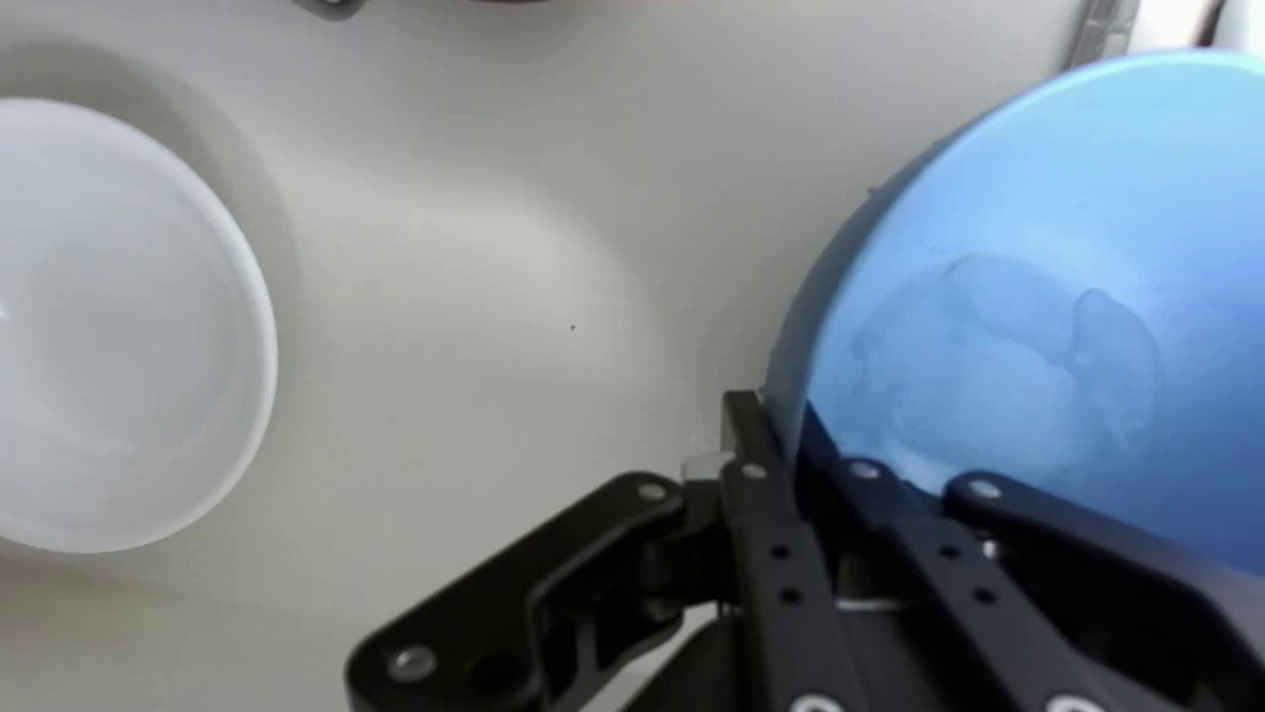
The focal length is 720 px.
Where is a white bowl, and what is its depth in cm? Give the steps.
Pixel: (127, 325)
Opposite edges: (138, 131), (138, 546)
Span in the image = 546 - 131 = 415 px
Actual span ≈ 13.1 cm
Distance from the camera = focal length × actual span / span in the image = 720 × 13.1 / 415 = 22.7 cm
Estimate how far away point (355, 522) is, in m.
0.26
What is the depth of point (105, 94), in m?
0.23
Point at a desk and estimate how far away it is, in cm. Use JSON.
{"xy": [504, 297], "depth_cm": 24.0}
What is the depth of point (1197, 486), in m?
0.19
